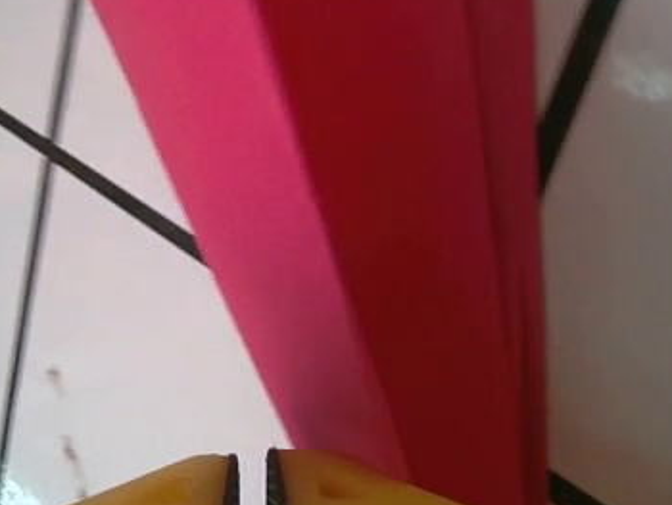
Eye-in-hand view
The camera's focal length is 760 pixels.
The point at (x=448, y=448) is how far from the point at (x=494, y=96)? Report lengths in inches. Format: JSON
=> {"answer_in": 1.7}
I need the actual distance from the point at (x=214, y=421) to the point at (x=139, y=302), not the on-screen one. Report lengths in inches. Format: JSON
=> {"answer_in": 1.1}
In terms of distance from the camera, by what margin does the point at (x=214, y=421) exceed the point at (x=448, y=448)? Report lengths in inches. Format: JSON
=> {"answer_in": 1.7}
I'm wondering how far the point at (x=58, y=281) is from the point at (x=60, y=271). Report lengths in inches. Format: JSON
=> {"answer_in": 0.1}
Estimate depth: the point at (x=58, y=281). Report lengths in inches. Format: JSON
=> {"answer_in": 6.4}
